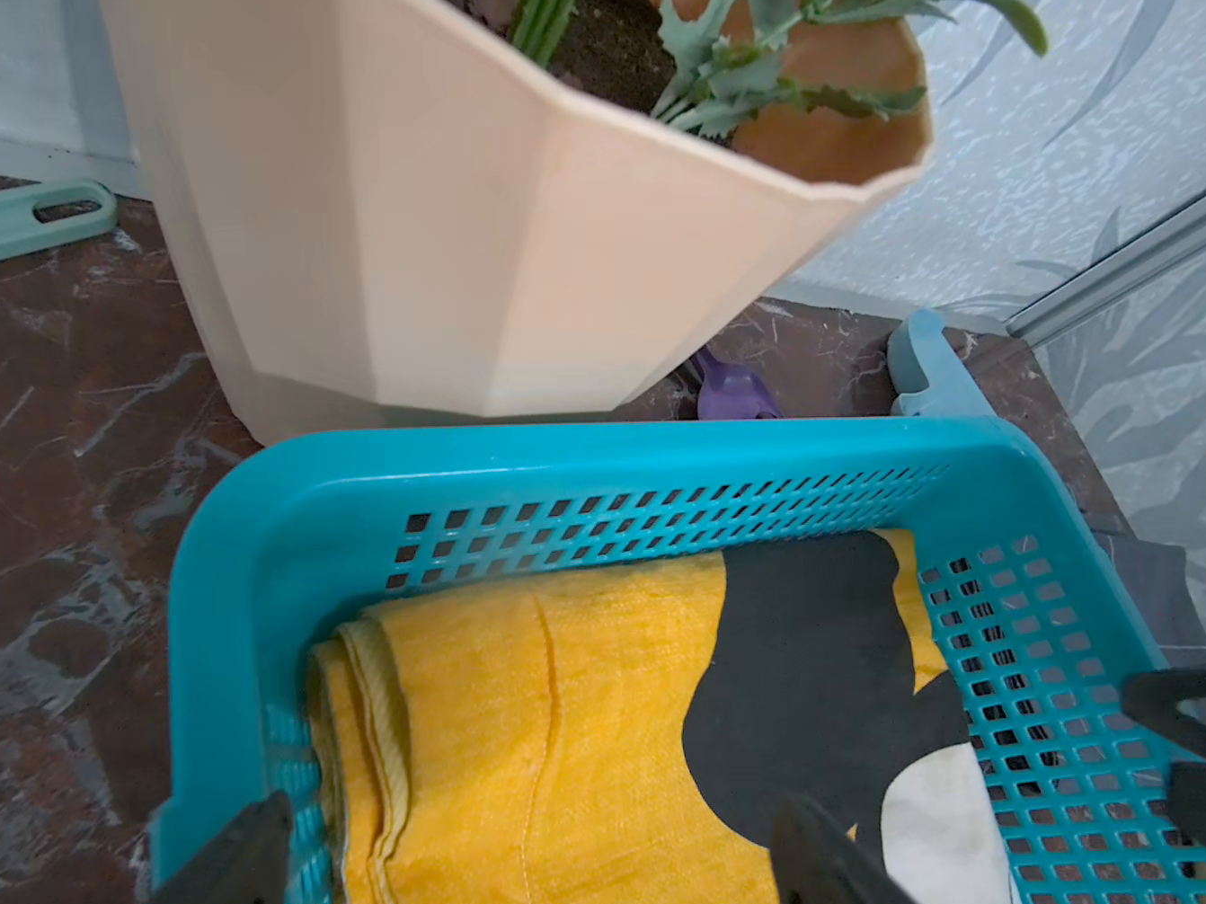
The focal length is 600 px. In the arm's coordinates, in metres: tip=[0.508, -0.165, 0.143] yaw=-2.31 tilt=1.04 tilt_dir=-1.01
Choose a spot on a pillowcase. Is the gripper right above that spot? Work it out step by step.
Pillowcase: at (563, 793)
Going straight down, the gripper lands at: (406, 839)
Error right in the image ≈ 0.052 m
Error up in the image ≈ 0.012 m
Image right, in the arm's axes = (cos(yaw), sin(yaw)) = (cos(-2.31), sin(-2.31)) = (-0.674, -0.739)
Image up, in the arm's axes = (-sin(yaw), cos(yaw)) = (0.739, -0.674)
Move = error right * image right + error up * image up = 0.052 * (-0.674, -0.739) + 0.012 * (0.739, -0.674) = (-0.026, -0.047) m
New position = tip + move = (0.508, -0.165) + (-0.026, -0.047) = (0.482, -0.212) m
Distance to move = sqrt((-0.026)^2 + (-0.047)^2) = 0.054 m
Lined up (within 0.02 m)? 0.054 >= 0.02, so no
